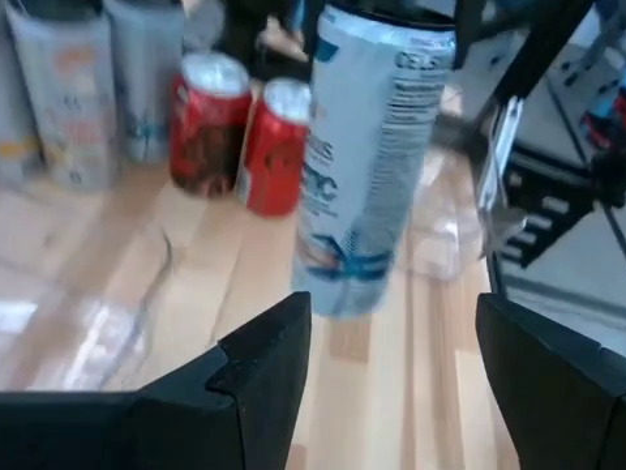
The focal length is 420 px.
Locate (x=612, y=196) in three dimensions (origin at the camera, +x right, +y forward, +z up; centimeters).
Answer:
(49.9, 65.5, 6.5)

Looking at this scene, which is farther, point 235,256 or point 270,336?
point 235,256

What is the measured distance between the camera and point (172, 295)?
1.176 ft

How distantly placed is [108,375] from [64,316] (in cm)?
5.8

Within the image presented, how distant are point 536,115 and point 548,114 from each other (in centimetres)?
16.1

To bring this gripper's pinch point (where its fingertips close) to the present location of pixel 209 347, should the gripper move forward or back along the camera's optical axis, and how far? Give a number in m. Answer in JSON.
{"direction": "forward", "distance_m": 0.231}

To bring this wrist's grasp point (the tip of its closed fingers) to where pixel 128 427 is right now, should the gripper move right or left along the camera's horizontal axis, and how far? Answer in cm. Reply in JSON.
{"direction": "left", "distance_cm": 3.7}

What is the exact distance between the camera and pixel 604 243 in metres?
2.179

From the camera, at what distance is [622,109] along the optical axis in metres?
3.046

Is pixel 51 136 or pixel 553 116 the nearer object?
pixel 51 136

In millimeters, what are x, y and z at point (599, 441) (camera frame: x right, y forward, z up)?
(41, 56, -30)

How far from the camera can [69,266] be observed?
1.154 ft

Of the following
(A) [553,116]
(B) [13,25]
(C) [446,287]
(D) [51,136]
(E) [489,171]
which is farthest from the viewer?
(A) [553,116]

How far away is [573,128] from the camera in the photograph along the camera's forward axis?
306.7cm

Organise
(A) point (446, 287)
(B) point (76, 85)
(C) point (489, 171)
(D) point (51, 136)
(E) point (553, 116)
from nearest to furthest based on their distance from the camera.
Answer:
(B) point (76, 85) → (D) point (51, 136) → (A) point (446, 287) → (C) point (489, 171) → (E) point (553, 116)

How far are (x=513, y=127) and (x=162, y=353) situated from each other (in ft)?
1.609

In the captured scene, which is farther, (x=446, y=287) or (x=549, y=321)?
(x=446, y=287)

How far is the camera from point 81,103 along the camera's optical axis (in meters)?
0.331

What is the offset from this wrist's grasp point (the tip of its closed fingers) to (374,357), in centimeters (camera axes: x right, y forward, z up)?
(3.4, 26.2, -8.8)

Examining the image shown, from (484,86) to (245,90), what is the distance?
1.267 ft

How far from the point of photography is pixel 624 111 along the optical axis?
3022mm

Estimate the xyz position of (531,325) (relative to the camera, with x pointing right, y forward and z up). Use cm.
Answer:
(4.3, 7.9, -1.8)

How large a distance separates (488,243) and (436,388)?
17.5 centimetres

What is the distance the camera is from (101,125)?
356 millimetres

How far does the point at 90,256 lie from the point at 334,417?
0.236 metres

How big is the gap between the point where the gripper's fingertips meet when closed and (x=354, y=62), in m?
0.096

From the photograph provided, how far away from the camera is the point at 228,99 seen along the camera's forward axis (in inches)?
13.78
